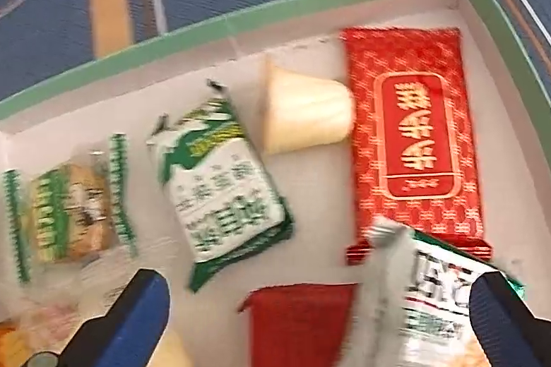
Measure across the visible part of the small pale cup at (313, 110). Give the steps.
Physical span ≈ 3.9 cm
Opposite edges: (263, 108), (355, 113)
Span in the image = sqrt((355 - 263)^2 + (113 - 108)^2) = 92 px
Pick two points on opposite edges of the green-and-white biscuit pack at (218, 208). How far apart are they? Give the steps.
Physical span ≈ 6.4 cm
Opposite edges: (172, 124), (245, 258)
Span in the image = sqrt((245 - 172)^2 + (258 - 124)^2) = 153 px
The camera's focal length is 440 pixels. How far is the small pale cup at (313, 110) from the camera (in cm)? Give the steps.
Depth = focal length * physical span / span in the image = 440 * 3.9 / 92 = 18.7 cm
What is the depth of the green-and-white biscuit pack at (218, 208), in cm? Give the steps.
Depth = focal length * physical span / span in the image = 440 * 6.4 / 153 = 18.4 cm
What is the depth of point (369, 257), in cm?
14.6
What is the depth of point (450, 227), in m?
0.17
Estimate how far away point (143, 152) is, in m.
0.21
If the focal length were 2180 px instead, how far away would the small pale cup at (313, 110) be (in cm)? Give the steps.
Depth = focal length * physical span / span in the image = 2180 * 3.9 / 92 = 92.4 cm
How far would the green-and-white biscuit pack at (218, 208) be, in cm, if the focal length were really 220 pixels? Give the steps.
Depth = focal length * physical span / span in the image = 220 * 6.4 / 153 = 9.2 cm
